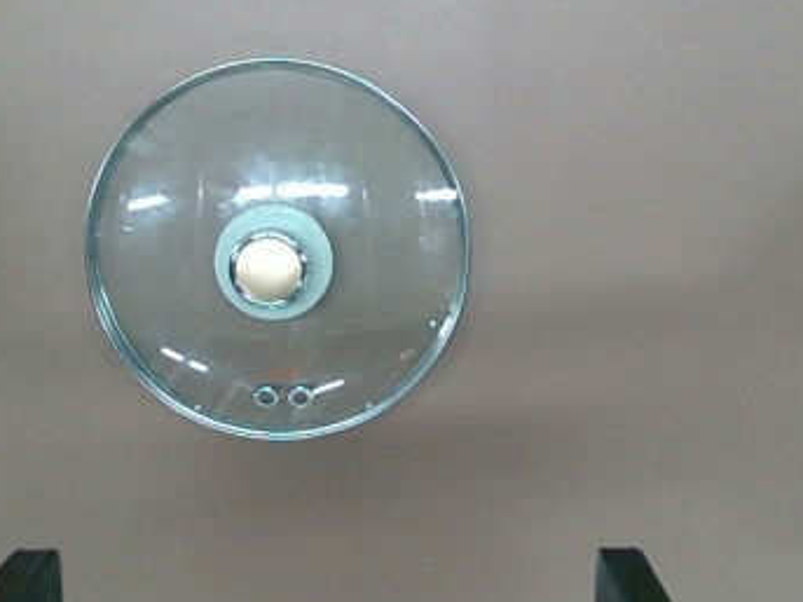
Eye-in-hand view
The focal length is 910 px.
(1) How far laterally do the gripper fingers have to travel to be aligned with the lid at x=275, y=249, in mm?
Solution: Lining my fingers up with the lid at x=275, y=249 takes a sideways move of 55 mm to the left.
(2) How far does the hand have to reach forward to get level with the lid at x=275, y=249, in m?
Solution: The remaining forward travel before the fingers are even with the lid at x=275, y=249 is 0.352 m.
